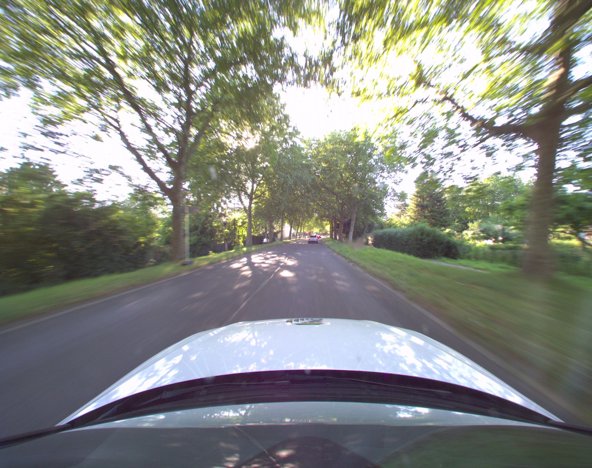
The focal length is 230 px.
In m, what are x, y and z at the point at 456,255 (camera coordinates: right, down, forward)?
(14.71, 1.92, 20.17)

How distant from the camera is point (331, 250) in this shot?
2283 cm

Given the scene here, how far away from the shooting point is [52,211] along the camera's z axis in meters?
10.8

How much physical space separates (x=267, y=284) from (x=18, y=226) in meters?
11.8

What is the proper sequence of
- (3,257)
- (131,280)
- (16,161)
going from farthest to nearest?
(3,257) → (16,161) → (131,280)

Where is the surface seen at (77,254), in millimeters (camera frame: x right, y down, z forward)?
(-12156, 1104, 12877)

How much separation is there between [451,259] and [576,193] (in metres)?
8.49

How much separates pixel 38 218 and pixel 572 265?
2687 centimetres

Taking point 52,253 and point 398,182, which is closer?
point 52,253

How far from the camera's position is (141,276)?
8197 mm

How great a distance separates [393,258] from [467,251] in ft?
42.7

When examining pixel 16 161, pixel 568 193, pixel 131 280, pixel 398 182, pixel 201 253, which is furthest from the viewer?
pixel 398 182

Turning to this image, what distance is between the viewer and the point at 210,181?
17.2 m

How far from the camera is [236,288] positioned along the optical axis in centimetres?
661

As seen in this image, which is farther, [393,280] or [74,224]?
[74,224]

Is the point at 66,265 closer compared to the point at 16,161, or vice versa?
the point at 16,161

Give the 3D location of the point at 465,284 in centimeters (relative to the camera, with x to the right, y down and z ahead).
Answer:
(433, 128, 563)

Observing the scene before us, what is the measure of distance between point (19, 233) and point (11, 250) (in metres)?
0.80

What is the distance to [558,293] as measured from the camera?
14.9 ft

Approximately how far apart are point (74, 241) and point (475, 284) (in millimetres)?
17292

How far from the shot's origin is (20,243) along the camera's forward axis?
11.4m

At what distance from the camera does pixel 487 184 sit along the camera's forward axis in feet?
32.4

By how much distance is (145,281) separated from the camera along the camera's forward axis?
747 cm
